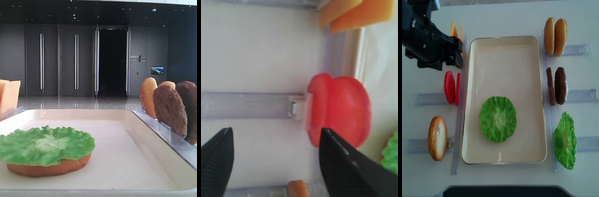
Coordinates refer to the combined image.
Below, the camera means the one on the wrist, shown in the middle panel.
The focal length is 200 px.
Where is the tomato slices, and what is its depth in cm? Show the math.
Position in the image: (339, 111)
Opposite edges: (307, 109), (371, 111)
Size in the image = √((371 − 307)² + (111 − 109)²) = 64 px
True size ≈ 6.1 cm
Depth = focal length × true size ÷ size in the image = 200 × 6.1 ÷ 64 = 19.1 cm
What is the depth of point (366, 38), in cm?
26.2
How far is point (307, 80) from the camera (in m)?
0.26
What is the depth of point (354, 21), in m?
0.20
